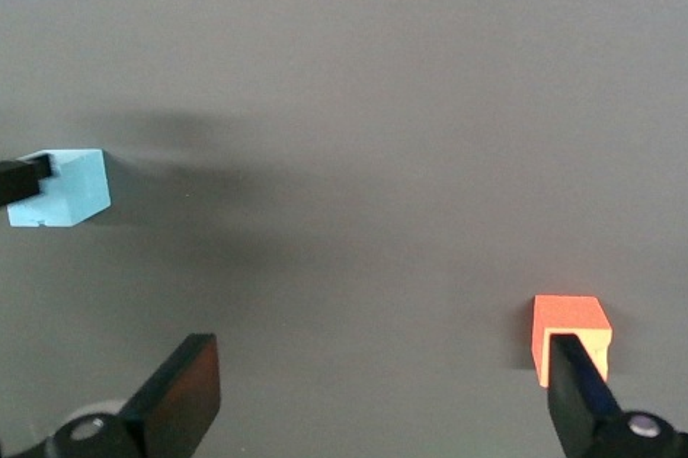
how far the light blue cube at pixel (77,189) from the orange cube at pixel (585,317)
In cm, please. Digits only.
49.2
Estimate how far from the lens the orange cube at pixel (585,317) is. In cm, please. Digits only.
53.1
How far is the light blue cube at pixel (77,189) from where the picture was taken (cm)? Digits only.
52.2
